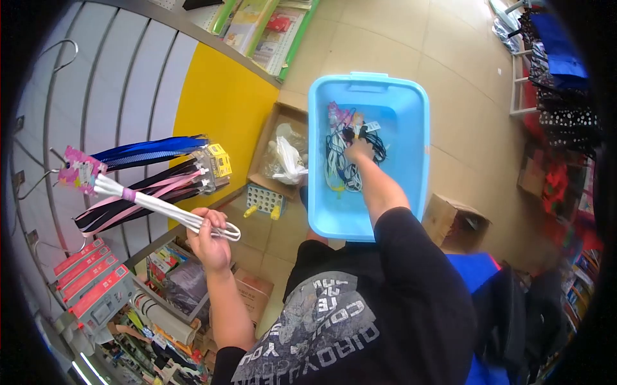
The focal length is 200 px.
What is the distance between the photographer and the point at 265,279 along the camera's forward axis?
1.658 m

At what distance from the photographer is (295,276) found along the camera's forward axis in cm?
70.8

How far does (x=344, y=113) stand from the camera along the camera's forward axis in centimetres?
68.7

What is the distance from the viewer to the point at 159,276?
2.071 m

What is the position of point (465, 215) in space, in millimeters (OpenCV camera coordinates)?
(1077, 157, 1025)

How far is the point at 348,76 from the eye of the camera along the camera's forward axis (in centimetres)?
46.7

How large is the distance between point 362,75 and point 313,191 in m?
0.362

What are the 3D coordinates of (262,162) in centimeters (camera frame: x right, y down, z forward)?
(-30.7, -20.4, 129.6)

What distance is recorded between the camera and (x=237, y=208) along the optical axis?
1.484 metres

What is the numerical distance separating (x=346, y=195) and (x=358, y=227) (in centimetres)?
24.7

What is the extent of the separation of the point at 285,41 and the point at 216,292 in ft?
4.089

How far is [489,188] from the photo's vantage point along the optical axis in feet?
5.564

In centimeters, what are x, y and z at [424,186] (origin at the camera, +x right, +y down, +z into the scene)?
(33.3, -1.7, 49.5)

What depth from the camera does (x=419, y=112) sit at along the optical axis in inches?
18.52

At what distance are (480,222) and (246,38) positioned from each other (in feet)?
5.559

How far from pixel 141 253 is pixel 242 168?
785 millimetres

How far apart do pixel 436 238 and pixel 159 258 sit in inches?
98.62

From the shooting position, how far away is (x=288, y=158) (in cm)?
106.1
